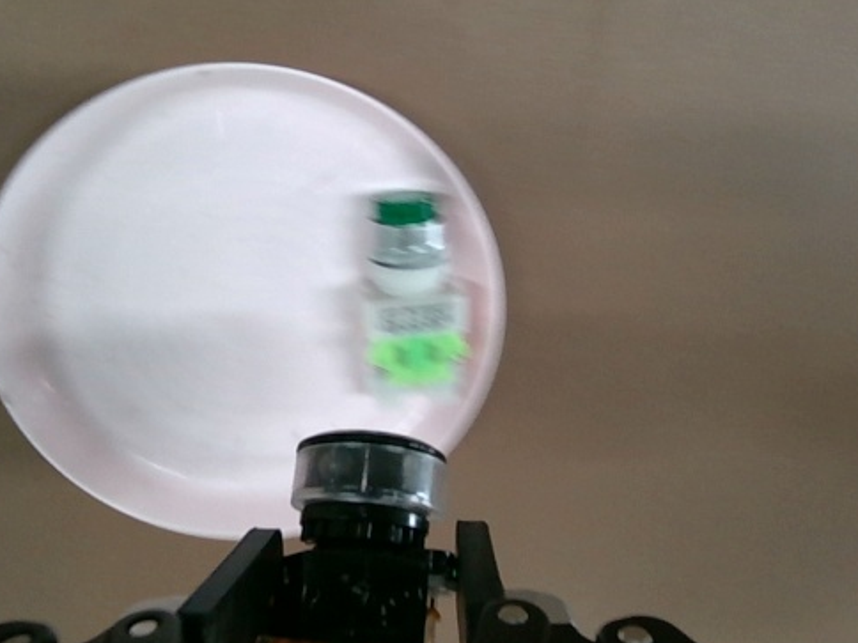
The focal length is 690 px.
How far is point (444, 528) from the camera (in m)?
0.313
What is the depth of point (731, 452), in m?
0.327
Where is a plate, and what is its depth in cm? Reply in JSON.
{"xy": [176, 241], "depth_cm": 25.0}
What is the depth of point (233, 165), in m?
0.244
